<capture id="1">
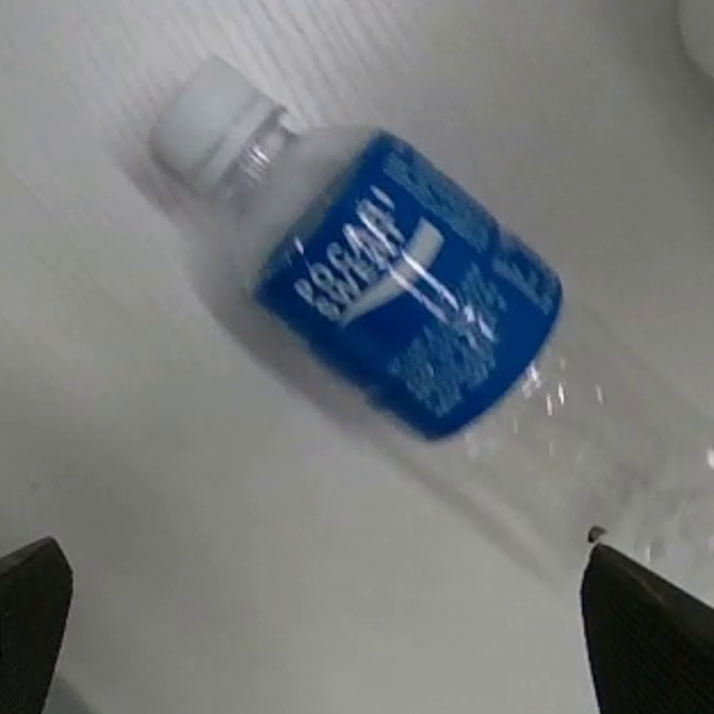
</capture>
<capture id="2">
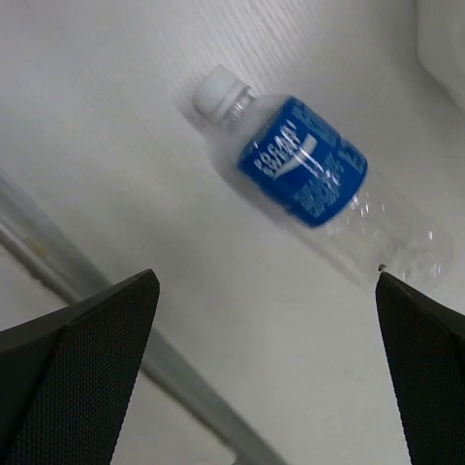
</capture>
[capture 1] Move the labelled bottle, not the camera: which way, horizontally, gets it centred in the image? left
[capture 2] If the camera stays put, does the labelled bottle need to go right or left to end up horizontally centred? left
